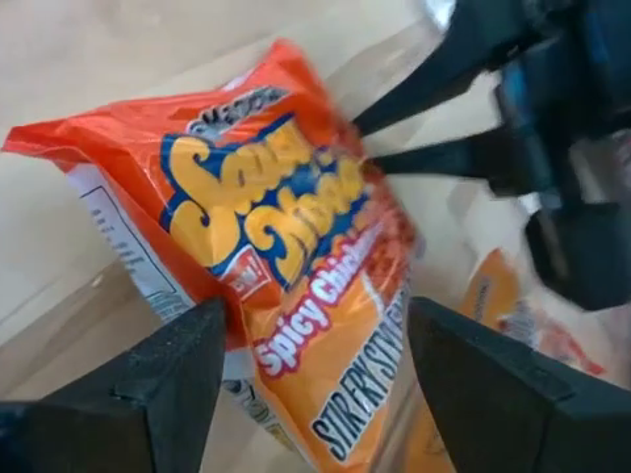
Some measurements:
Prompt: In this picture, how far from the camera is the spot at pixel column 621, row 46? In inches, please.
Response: About 5.2 in

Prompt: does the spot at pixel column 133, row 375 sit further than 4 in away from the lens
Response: No

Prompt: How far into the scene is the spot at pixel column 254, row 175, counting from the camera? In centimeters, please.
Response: About 12.7 cm

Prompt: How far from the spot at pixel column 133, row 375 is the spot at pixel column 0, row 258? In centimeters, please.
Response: About 7.5 cm

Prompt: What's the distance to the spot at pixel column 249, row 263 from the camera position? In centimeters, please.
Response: About 11.3 cm

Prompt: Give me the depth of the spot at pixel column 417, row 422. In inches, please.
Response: About 7.7 in

